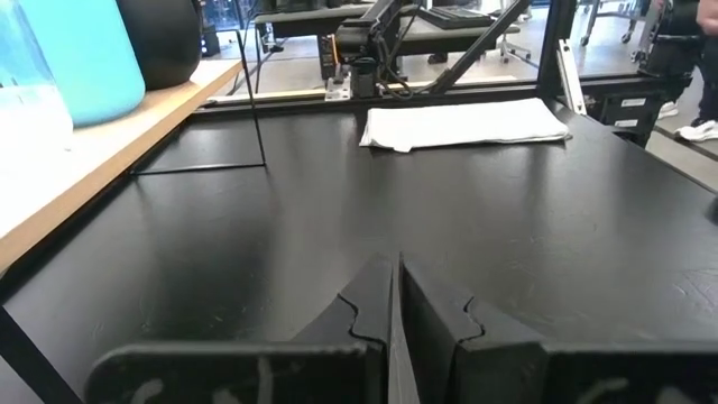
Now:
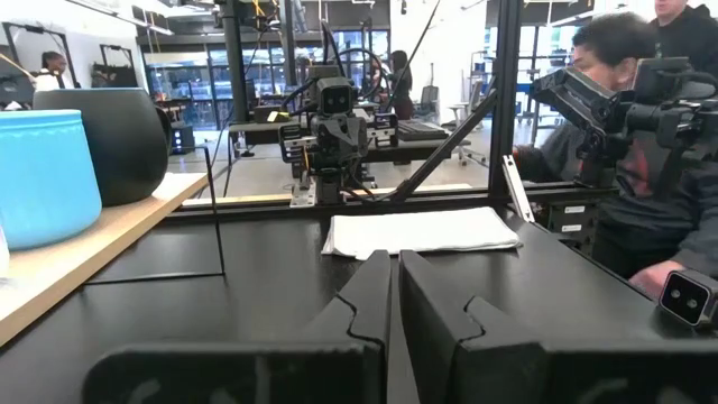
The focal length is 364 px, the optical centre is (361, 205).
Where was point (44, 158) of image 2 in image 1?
[83, 29]
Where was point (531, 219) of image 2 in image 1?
[582, 111]
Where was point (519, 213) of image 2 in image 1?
[570, 106]
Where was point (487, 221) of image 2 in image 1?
[534, 113]
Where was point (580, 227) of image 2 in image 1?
[636, 122]
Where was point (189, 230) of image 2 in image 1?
[226, 125]
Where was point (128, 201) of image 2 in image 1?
[168, 85]
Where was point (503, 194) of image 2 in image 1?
[553, 85]
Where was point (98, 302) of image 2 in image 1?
[153, 189]
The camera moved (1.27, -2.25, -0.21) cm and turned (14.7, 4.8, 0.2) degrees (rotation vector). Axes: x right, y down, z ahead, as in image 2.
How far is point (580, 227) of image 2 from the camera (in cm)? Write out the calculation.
In image 1: (636, 122)
Lens distortion: small
Corrected for the turn = (636, 122) rotated by (-14.7, -4.8, -0.2) degrees = (585, 218)
Shift in y = 218 - 227 = -9 px, too small to triangulate
Depth by eye ~ 82.1 cm
